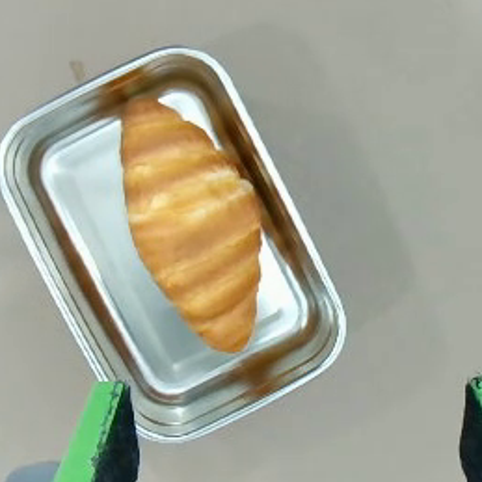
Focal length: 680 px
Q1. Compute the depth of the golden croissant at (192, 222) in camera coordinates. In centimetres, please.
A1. 33.7

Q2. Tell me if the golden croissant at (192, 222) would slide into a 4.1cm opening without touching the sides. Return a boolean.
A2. False

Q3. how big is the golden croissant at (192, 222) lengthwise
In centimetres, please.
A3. 12.1

